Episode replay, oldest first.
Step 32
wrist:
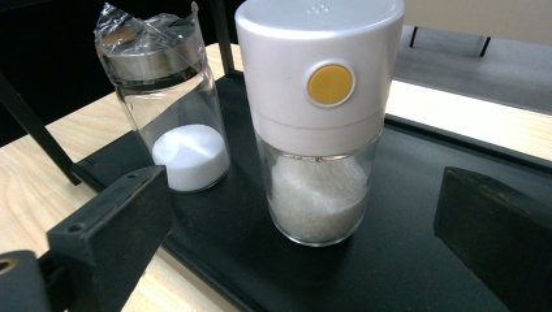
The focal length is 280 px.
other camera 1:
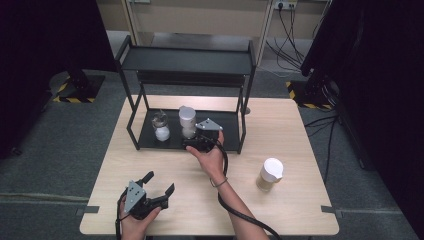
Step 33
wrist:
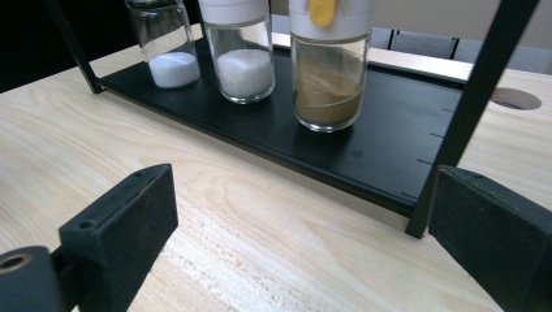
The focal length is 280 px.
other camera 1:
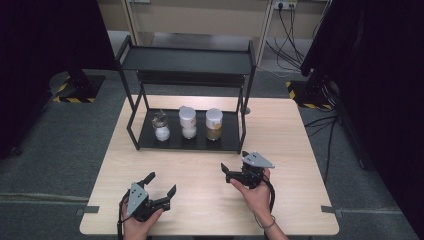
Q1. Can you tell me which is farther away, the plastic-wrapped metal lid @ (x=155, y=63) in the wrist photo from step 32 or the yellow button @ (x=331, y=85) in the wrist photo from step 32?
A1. the plastic-wrapped metal lid

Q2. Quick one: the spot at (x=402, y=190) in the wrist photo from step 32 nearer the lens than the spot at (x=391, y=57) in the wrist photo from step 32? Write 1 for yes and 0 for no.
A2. 0

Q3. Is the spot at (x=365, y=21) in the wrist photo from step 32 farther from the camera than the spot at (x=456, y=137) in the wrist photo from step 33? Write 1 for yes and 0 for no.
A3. 0

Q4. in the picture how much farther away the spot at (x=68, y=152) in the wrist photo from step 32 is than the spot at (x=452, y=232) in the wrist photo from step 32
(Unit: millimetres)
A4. 190mm

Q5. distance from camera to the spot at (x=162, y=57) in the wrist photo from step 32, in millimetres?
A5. 141mm

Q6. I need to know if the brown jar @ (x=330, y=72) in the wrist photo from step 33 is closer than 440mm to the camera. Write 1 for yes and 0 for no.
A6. 1

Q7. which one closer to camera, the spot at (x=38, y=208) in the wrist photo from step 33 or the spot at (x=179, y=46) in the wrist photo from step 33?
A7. the spot at (x=38, y=208) in the wrist photo from step 33

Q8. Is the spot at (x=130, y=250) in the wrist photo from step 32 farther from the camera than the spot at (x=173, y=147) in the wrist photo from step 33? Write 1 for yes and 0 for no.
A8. 0

